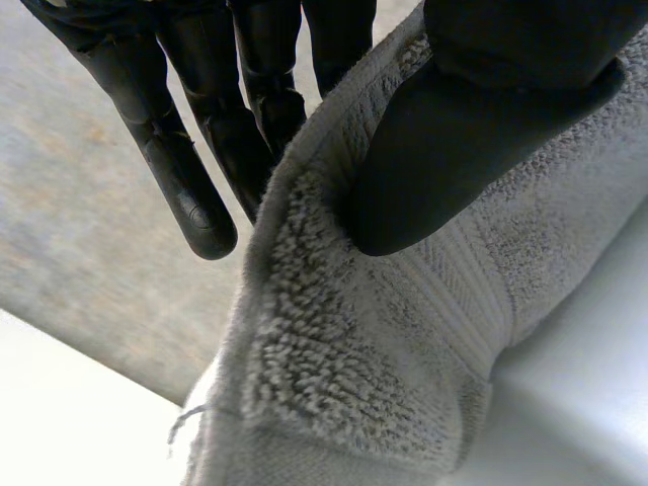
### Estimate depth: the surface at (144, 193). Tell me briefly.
The distance between the lens and the surface at (144, 193) is 68.3 cm.

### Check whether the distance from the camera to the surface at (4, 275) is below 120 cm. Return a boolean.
true

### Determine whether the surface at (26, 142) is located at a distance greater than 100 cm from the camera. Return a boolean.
false

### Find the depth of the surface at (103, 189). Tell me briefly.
Along the camera's viewing axis, the surface at (103, 189) is 65.9 cm out.

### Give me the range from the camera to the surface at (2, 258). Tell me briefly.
In this image, the depth of the surface at (2, 258) is roughly 62.0 cm.

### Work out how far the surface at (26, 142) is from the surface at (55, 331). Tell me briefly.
Taking depth into account, the surface at (26, 142) and the surface at (55, 331) are 31.0 cm apart.

